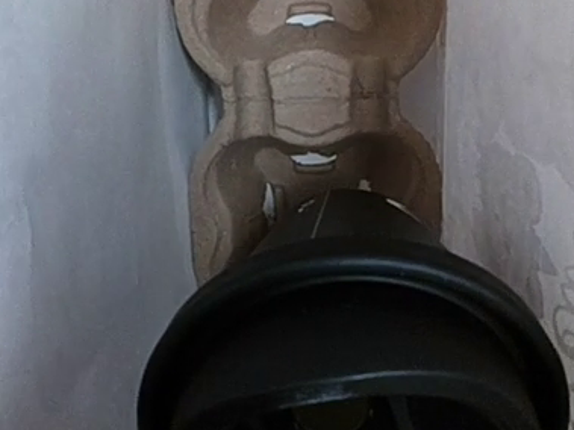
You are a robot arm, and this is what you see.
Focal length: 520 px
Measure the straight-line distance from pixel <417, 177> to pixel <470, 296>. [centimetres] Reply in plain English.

It's about 11.0 centimetres.

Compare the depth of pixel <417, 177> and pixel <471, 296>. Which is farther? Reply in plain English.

Probably pixel <417, 177>.

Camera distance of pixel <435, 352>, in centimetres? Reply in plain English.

Roughly 7.5 centimetres from the viewpoint.

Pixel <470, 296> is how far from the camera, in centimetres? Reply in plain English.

8.7 centimetres from the camera.

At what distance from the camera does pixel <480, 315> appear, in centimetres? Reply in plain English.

Around 8.8 centimetres.

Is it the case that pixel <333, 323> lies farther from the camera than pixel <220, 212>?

no

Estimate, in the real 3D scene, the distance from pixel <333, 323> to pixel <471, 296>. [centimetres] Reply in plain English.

About 2.6 centimetres.

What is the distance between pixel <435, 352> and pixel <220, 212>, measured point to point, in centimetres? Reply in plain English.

Roughly 13.6 centimetres.

